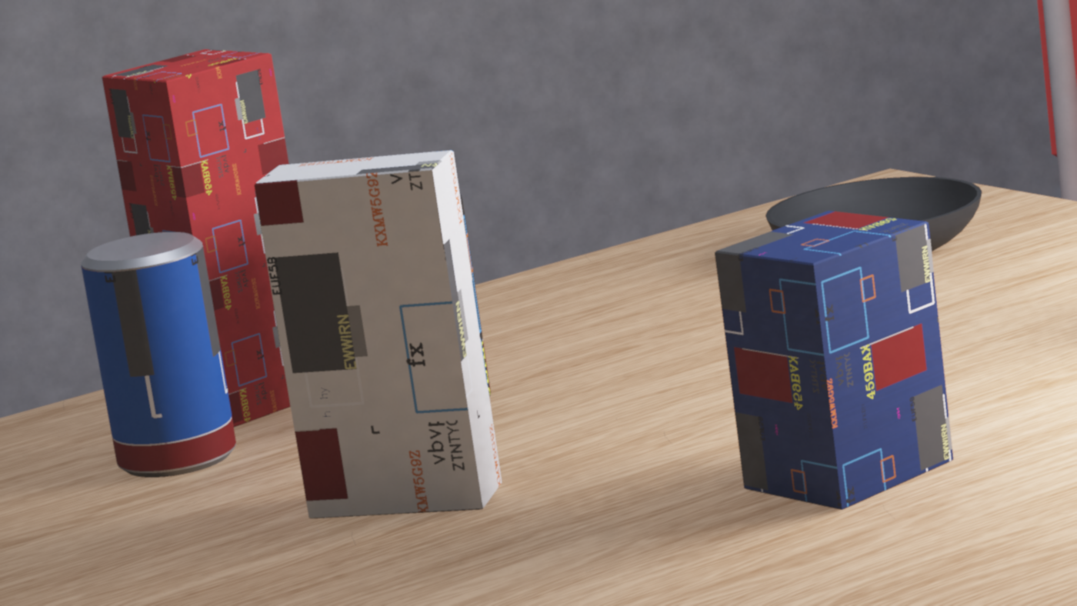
> closer one? the box @ [835, 357] / the surface at [913, 22]
The box @ [835, 357]
> distance camera the can @ [158, 354]
Around 1.58 m
> How far are the can @ [158, 354] and the surface at [913, 22] from each other?
Around 3.60 m
> Relative to the camera, is the surface at [866, 314] nearer than the surface at [764, 15]? (yes/no)
Yes
> Estimate how far from the lens the surface at [751, 564] is.
Around 1.34 m
> Is the surface at [1063, 83] out past 4 m from the camera? (yes/no)
No
> Is the gap between the camera and the surface at [645, 258] smaller than 0.9 m? (yes/no)
No
> Report the point-to-point distance between the box @ [835, 357] and the surface at [1063, 83].
Around 1.79 m
